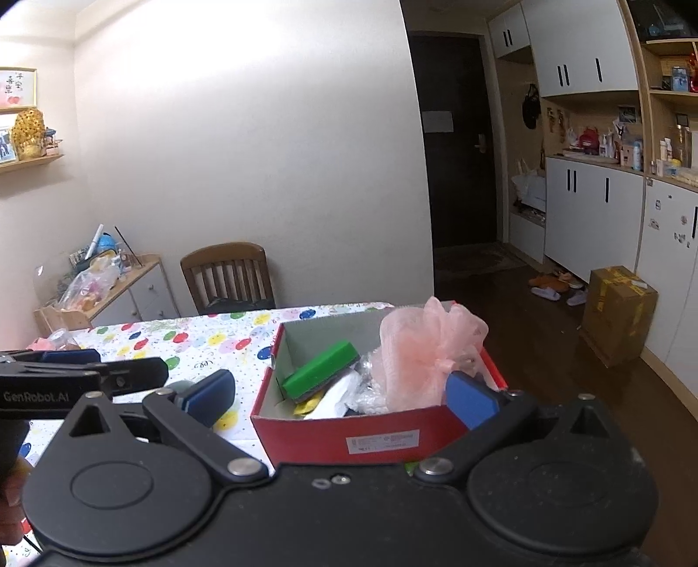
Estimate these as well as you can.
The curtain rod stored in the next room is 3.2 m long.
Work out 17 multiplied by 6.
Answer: 17 multiplied by 6 is 102.
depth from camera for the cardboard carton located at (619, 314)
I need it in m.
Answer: 1.14 m
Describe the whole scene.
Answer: An open box holding a green block-like item, a pink mesh puff and some clear plastic sits on a table with a colourful spotted cover. Behind it are a wooden chair and a plain pale wall. To the right, a hallway with white cabinets and a brown carton on the floor leads to a dark door.
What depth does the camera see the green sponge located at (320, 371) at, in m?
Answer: 0.40 m
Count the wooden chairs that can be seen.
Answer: There is one wooden chair.
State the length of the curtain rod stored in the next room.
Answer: The curtain rod is 3.2 m long.
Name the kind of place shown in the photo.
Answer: A room in a home.
